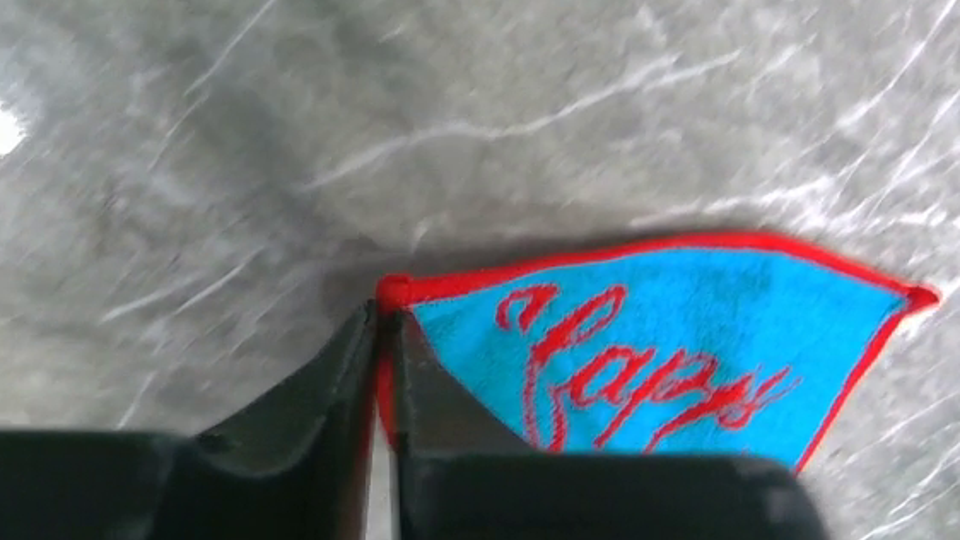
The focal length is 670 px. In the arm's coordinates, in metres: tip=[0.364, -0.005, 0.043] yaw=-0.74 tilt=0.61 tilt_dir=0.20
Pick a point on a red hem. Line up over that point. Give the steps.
Red hem: pixel (400, 291)
Spot straight below the gripper: (343, 267)
Error right in the picture ≈ 0.015 m
Error up in the picture ≈ -0.007 m
Picture right, in the arm's axes = (cos(yaw), sin(yaw)) = (cos(-0.74), sin(-0.74)) = (0.738, -0.674)
Picture up, in the arm's axes = (-sin(yaw), cos(yaw)) = (0.674, 0.738)
Move = error right × picture right + error up × picture up = 0.015 × (0.738, -0.674) + (-0.007) × (0.674, 0.738) = (0.006, -0.015) m
Goal = tip + move = (0.364, -0.005) + (0.006, -0.015) = (0.370, -0.020) m
Distance to move = √(0.006² + (-0.015)²) = 0.016 m
Lined up already (within 0.02 m)? 0.016 < 0.02, so yes
